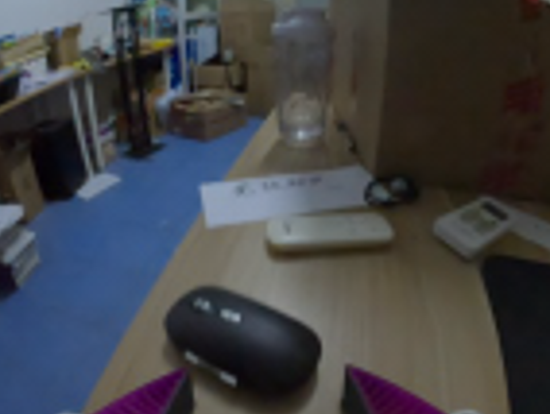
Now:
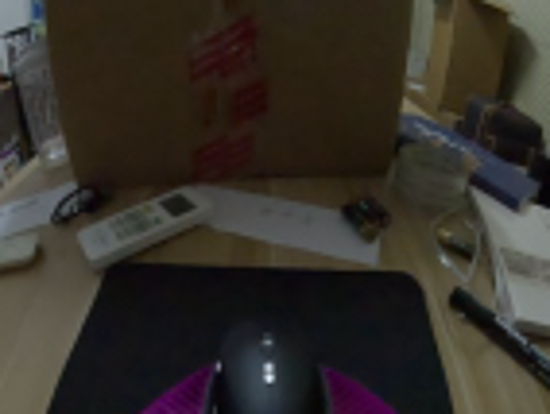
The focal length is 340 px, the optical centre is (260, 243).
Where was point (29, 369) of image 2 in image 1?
[465, 351]
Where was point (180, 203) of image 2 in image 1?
[493, 209]
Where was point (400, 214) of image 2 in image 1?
out of view
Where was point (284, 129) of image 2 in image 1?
[540, 164]
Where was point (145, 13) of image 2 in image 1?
[484, 41]
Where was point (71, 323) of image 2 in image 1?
[476, 305]
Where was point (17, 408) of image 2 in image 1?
[475, 390]
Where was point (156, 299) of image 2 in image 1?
[528, 286]
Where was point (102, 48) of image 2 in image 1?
[446, 55]
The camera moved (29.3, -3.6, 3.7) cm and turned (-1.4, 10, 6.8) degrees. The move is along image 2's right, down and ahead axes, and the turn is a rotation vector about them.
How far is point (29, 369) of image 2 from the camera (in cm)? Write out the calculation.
In image 1: (465, 351)
Lens distortion: too large to triangulate
Depth: about 19.5 cm
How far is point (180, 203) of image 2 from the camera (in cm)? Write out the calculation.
In image 1: (493, 209)
Lens distortion: too large to triangulate
Depth: about 33.7 cm
